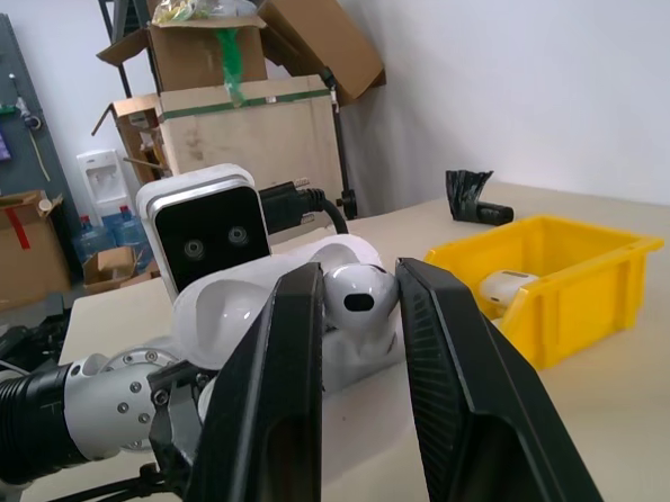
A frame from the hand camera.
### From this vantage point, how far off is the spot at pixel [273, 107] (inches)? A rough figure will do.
The camera is 39 inches from the spot at pixel [273, 107].

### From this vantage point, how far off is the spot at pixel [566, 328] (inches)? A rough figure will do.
The camera is 14 inches from the spot at pixel [566, 328].

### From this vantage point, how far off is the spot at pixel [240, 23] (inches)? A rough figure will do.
The camera is 36 inches from the spot at pixel [240, 23].

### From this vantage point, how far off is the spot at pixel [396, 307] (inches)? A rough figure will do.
The camera is 4 inches from the spot at pixel [396, 307].

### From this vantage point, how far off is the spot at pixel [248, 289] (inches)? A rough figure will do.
The camera is 5 inches from the spot at pixel [248, 289].

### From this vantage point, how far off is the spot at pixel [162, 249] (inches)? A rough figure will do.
The camera is 7 inches from the spot at pixel [162, 249].

